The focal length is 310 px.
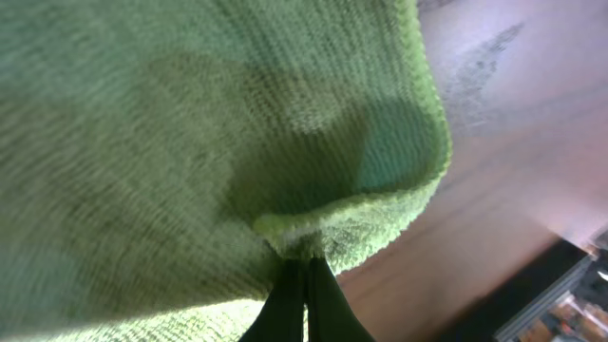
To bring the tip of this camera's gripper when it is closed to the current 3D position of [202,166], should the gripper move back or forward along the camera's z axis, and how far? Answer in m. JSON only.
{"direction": "back", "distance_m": 0.023}

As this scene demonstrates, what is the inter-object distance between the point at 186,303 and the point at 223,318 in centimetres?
1.7

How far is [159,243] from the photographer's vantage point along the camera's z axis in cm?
7.5

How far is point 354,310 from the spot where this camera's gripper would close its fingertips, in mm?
58

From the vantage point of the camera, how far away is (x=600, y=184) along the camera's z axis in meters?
0.229

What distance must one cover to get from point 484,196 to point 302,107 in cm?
11.6

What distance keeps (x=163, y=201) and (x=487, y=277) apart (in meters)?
0.219

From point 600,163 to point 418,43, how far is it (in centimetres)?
21.6

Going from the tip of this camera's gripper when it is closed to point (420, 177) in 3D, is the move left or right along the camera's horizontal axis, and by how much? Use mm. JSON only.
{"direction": "right", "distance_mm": 39}

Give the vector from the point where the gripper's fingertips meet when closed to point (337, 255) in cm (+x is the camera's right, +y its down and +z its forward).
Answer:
(1.3, -0.6, 0.9)

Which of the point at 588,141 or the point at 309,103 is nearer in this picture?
the point at 309,103

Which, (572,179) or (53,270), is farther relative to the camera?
(572,179)

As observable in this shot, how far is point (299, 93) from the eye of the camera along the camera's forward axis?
0.244 ft

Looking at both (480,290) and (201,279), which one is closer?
(201,279)

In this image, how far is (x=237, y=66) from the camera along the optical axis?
65mm

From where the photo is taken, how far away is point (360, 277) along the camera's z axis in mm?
128

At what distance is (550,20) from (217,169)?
0.125m

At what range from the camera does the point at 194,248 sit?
8.0cm

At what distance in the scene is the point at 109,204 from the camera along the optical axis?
0.065 m

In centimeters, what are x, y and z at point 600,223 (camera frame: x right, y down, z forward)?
(28.3, 5.1, 28.9)

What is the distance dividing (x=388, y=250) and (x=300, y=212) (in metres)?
0.056

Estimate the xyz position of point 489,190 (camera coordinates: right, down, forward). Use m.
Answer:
(0.091, 0.010, 0.148)

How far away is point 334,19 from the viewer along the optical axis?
0.229ft

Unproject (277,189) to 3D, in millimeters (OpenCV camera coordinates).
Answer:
(-6, 5, 85)

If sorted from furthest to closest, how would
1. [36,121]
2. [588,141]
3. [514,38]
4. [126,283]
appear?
1. [588,141]
2. [514,38]
3. [126,283]
4. [36,121]

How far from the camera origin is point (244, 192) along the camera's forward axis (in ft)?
0.267

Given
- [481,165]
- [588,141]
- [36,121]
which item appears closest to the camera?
[36,121]
